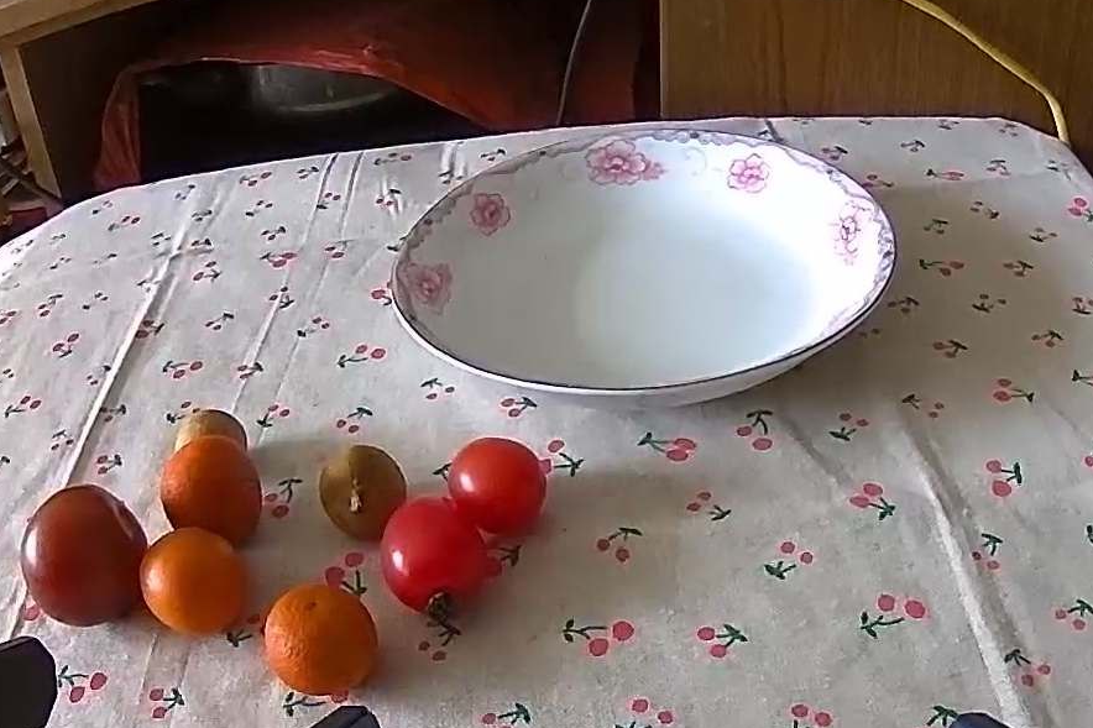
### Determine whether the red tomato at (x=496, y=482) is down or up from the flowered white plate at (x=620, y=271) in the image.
down

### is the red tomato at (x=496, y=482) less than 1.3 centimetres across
no

